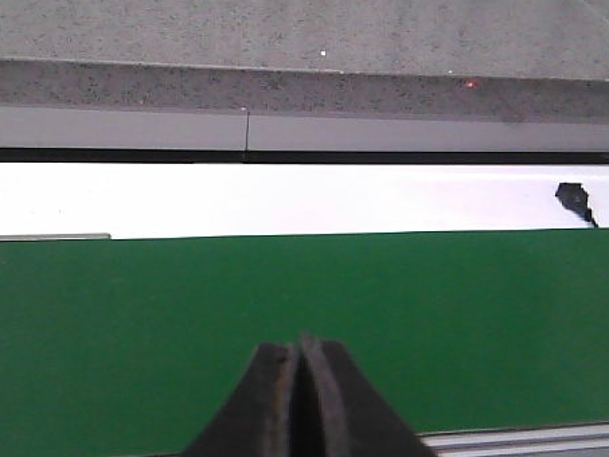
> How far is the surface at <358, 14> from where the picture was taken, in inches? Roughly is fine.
Roughly 26 inches.
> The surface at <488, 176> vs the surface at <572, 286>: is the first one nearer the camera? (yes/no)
No.
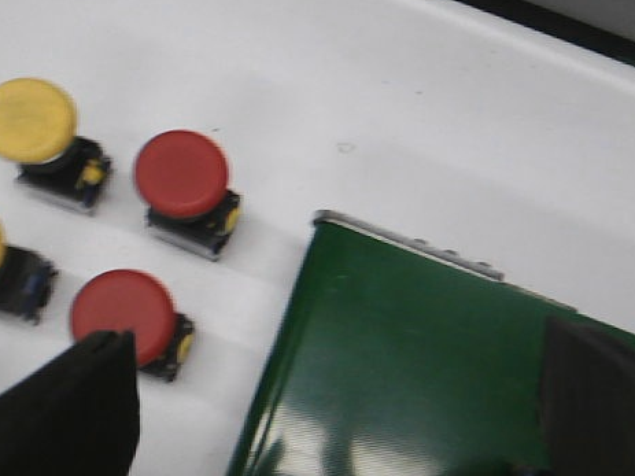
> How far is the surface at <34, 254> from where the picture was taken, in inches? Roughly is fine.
Roughly 12 inches.
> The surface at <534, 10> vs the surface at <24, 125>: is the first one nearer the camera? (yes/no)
No.
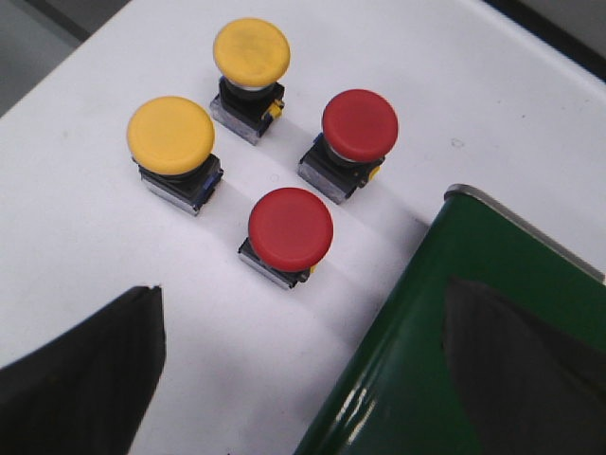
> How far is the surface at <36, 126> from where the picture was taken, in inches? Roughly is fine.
Roughly 11 inches.
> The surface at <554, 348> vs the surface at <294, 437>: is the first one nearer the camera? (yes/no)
Yes.
